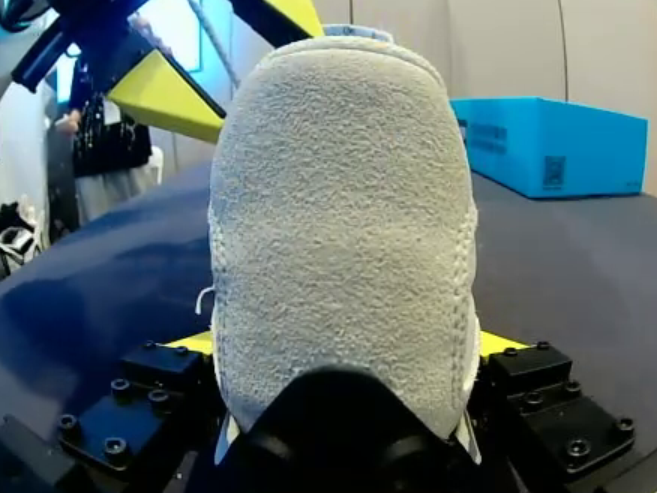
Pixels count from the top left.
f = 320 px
Range to the point at (519, 38) in centimeters? Just the number.

139.0

Less than 10 cm from the camera: is that where the point at (308, 267) is? Write 1 for yes and 0 for no.

1

Could you work out the distance between the point at (396, 372) and the point at (308, 267) in centimeters? Just the number.

3.0

Which one is less deep in the scene, the point at (596, 370) or the point at (159, 98)?

point at (159, 98)

